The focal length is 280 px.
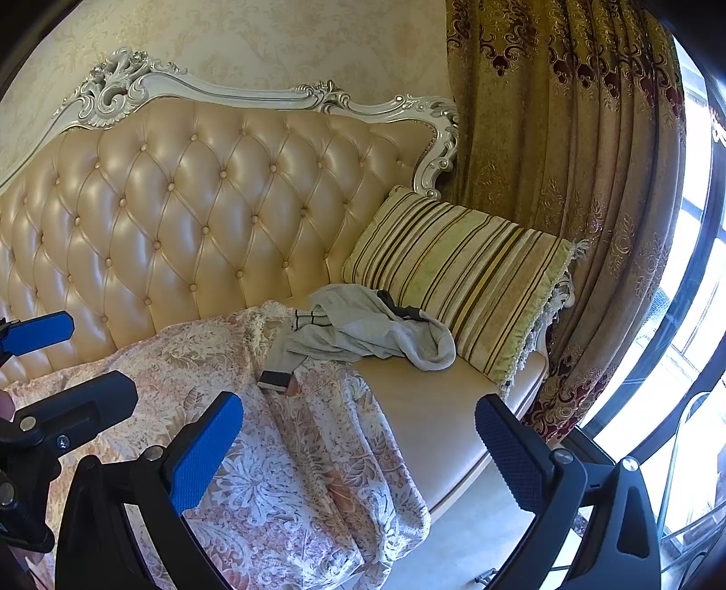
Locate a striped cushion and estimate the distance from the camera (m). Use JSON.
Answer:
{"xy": [458, 277], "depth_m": 0.549}

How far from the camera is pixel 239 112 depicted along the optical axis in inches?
22.92

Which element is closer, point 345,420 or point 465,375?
point 345,420

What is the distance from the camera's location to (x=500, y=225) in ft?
1.874

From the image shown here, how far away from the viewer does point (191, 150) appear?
0.518 m

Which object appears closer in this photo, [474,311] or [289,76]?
[474,311]

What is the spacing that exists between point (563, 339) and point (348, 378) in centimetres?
69.7

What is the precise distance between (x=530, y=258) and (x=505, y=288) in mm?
92

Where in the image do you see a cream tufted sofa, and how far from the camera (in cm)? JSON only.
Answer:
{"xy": [191, 218], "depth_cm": 57.8}

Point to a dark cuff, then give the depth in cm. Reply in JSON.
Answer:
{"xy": [275, 380], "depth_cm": 49.9}

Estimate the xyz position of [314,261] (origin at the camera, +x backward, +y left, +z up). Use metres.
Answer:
(-0.832, 0.134, 0.158)

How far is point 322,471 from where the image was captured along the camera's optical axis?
1.191 feet

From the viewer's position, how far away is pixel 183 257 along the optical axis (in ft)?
1.985

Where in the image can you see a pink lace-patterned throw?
[291, 454]

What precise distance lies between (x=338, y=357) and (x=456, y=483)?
0.999 feet

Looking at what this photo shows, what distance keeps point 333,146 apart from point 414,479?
837mm

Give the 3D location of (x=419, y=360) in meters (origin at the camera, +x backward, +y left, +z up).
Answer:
(-0.461, -0.100, -0.078)

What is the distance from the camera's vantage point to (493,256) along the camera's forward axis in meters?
0.526

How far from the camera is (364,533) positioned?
279 mm

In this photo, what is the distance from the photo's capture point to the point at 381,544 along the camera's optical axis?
26.9 centimetres

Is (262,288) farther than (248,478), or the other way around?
(262,288)
